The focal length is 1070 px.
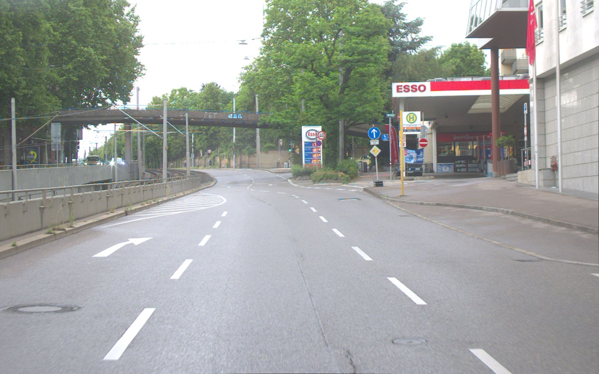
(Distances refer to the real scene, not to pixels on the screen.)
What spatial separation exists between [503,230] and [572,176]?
1275 cm

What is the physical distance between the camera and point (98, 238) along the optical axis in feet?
73.3

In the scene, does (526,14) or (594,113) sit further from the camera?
(526,14)

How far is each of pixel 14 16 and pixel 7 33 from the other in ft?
4.33

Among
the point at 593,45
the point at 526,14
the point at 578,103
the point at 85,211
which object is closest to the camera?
the point at 85,211

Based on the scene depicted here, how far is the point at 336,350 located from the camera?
29.7 ft

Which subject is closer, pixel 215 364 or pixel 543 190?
pixel 215 364

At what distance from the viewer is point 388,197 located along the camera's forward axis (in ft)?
143

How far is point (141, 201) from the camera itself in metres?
39.3

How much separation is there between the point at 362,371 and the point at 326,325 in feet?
7.29

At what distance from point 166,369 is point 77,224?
16677 mm

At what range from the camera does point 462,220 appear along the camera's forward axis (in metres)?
29.7

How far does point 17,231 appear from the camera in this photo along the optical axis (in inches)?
790

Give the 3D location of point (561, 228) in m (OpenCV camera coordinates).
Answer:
(6.31, 1.08, 25.54)

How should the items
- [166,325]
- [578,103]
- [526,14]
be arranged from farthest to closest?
[526,14] → [578,103] → [166,325]

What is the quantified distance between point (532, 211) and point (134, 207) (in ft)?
39.6

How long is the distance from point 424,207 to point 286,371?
28.9 m

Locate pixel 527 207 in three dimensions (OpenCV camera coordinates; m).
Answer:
(6.92, 0.73, 32.17)

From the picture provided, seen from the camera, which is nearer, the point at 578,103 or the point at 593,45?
the point at 593,45

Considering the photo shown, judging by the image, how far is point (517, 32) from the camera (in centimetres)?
4930

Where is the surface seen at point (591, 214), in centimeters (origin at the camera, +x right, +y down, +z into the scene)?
(764, 82, 2778)

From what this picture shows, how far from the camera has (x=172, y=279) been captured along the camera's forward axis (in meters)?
14.6

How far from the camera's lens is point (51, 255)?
18.2 m
